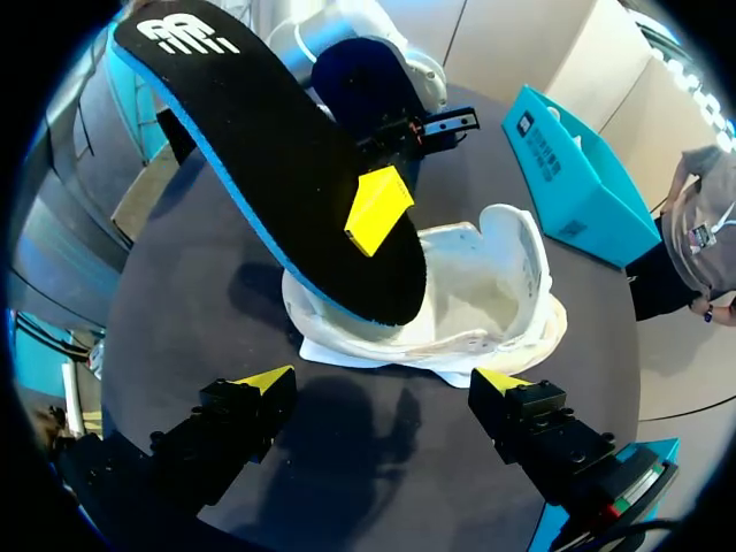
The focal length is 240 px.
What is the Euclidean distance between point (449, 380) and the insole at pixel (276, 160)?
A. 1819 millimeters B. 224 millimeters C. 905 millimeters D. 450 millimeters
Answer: B. 224 millimeters
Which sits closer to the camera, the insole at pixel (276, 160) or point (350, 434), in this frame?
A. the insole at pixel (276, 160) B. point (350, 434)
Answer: A. the insole at pixel (276, 160)
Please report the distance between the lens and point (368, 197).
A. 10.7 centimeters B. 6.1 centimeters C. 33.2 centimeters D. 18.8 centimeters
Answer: A. 10.7 centimeters
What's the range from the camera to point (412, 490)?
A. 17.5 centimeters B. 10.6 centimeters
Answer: A. 17.5 centimeters
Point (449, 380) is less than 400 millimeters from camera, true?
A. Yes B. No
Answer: A. Yes
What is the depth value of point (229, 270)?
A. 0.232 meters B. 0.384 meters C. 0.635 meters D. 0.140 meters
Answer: A. 0.232 meters
